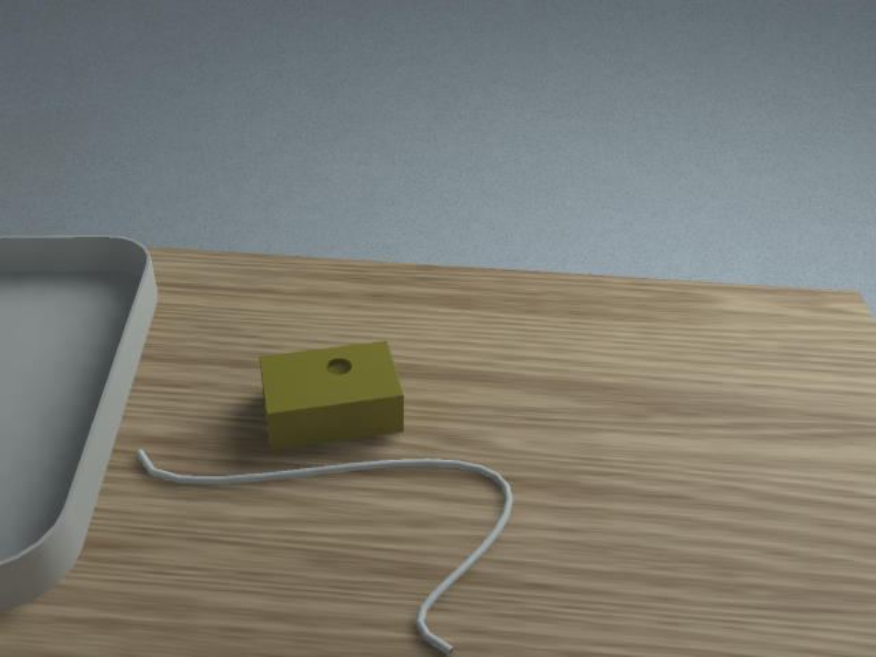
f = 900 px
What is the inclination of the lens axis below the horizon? About 38°.
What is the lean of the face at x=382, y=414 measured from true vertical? About 0°.
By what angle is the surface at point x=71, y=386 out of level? About 0°.
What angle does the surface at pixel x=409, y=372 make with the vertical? About 90°.
